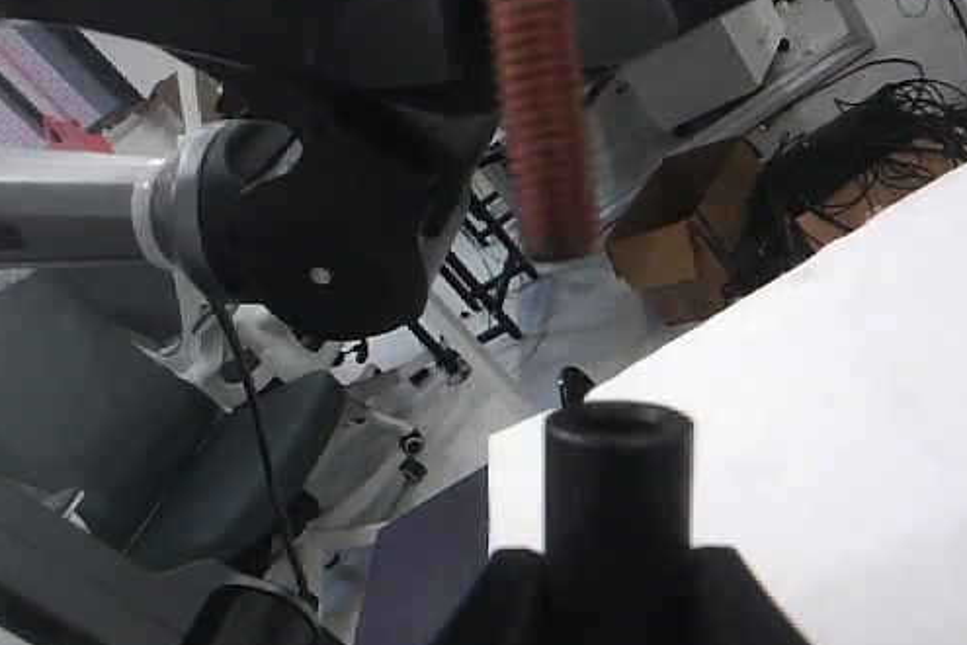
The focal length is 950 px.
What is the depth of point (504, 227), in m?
3.279
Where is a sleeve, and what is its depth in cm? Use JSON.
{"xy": [618, 479], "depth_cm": 10.3}
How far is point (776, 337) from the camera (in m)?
0.655
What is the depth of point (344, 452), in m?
2.717
